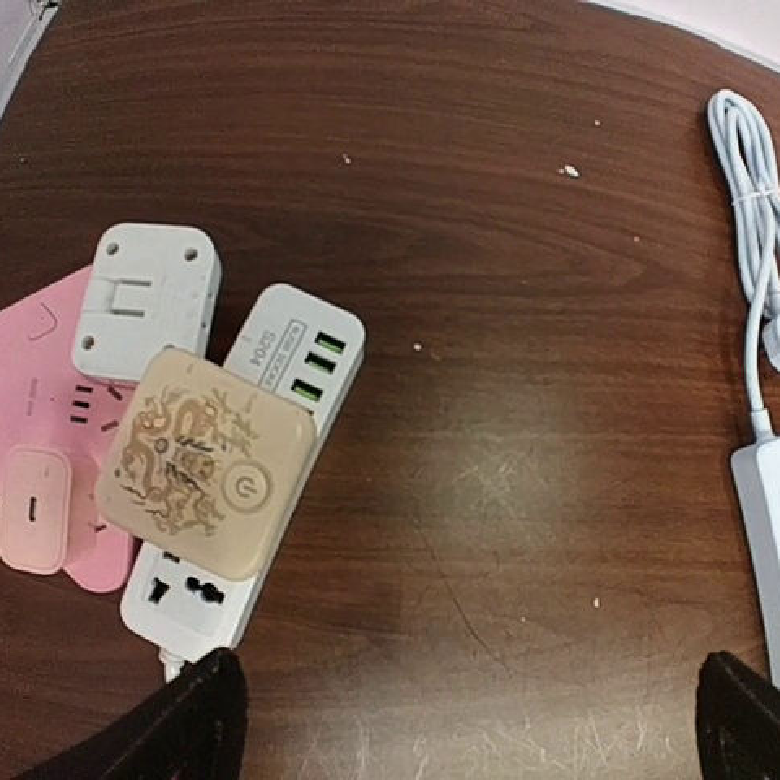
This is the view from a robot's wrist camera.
fingertips short of the beige cube plug located at (203, 467) after moving the gripper 10 centimeters forward? (yes/no)
Answer:
no
The power strip located at (774, 470) is fixed in place; which horizontal direction should the beige cube plug located at (203, 467) be shifted to reach it?
Answer:
right
If someone dragged the power strip located at (774, 470) to the beige cube plug located at (203, 467), would that drag bring the object closer to the camera or farther from it?
Answer:
closer
